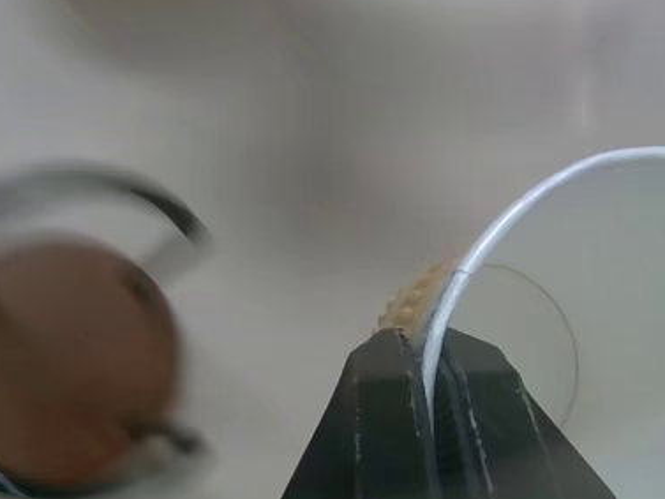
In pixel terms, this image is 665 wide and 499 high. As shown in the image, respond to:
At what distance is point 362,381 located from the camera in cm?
7.6

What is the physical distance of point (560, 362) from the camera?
15.2 cm

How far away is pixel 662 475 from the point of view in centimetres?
12.7

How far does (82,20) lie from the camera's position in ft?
1.10

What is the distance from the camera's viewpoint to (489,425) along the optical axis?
68mm

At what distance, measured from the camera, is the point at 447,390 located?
0.07 metres

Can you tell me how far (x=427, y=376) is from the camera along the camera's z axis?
78mm

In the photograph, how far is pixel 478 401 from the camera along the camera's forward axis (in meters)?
0.07

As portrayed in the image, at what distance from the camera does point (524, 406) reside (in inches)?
2.80

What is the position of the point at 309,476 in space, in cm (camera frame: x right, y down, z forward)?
(-0.2, 2.2, 6.6)
